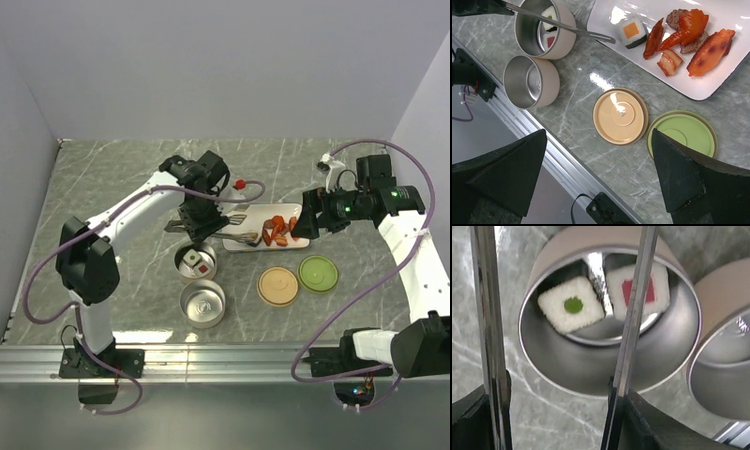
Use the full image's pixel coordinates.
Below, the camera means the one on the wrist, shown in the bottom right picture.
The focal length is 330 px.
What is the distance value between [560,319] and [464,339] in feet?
0.33

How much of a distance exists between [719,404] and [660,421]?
0.640ft

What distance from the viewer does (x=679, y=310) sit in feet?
0.78

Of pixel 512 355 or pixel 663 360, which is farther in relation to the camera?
pixel 512 355

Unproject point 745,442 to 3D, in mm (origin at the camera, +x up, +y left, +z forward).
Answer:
(-122, -169, 393)

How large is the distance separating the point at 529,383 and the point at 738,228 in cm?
22.3

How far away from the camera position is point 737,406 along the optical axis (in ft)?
0.90

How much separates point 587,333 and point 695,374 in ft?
0.32

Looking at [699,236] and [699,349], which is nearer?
[699,349]

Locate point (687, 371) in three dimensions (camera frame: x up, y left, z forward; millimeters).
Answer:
(-24, -61, 236)

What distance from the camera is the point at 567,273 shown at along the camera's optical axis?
240mm

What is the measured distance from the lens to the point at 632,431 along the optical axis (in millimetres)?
95

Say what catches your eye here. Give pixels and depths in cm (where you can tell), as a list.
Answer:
- green-topped sushi block (571, 305): 23.5 cm
- red-topped sushi block (651, 290)

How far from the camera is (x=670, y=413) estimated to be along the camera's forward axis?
357mm

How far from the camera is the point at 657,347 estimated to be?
0.846ft

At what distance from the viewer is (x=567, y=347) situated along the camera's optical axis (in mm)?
265

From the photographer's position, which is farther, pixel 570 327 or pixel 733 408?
pixel 733 408

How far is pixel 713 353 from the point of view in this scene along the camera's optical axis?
300 mm
